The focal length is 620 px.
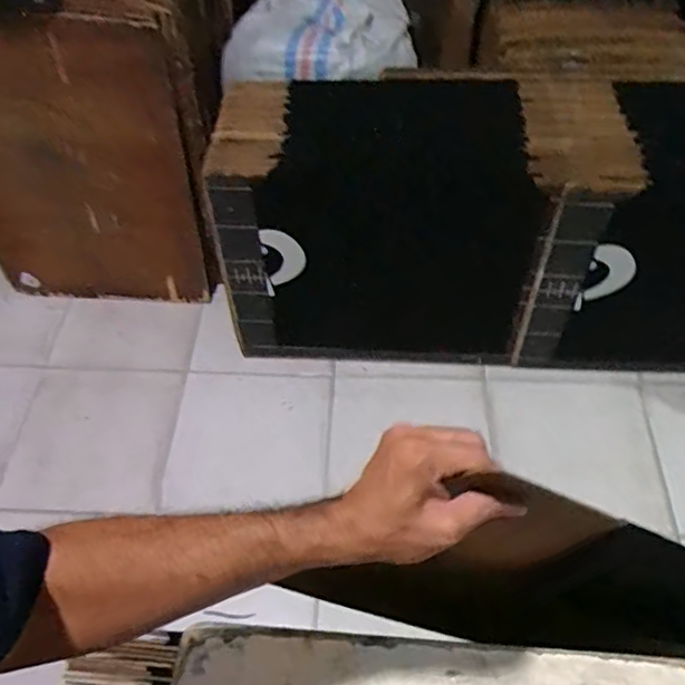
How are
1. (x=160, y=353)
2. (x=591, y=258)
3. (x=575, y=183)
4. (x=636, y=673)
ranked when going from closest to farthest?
1. (x=636, y=673)
2. (x=575, y=183)
3. (x=591, y=258)
4. (x=160, y=353)

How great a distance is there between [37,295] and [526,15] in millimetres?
1579

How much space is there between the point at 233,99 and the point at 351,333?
2.128 ft

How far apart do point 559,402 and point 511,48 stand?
2.954 ft

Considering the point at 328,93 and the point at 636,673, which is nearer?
the point at 636,673

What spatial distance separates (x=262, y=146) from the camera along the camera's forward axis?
1.341 meters

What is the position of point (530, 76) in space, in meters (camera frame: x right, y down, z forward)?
(0.431, -0.610, 1.430)

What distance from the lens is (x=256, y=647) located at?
606mm

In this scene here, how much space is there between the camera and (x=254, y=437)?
1737 millimetres

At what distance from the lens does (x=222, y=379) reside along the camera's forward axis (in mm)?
1716

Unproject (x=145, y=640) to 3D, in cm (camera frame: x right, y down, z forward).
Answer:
(-23.9, 36.2, 75.6)

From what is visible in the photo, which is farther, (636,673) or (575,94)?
(575,94)

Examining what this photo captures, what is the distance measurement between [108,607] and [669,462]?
4.822ft

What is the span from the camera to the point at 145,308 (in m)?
1.857

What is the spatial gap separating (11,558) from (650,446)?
1.510 meters

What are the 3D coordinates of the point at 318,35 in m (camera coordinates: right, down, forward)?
(-0.055, -0.709, 1.439)

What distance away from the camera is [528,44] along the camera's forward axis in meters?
1.526

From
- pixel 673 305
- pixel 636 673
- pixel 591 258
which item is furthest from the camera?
pixel 673 305

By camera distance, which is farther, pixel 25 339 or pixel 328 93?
pixel 25 339

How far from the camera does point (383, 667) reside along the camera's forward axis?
59.4 centimetres

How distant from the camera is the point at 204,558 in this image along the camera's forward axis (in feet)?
1.326

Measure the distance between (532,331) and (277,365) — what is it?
26.80 inches

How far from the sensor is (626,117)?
4.216 feet
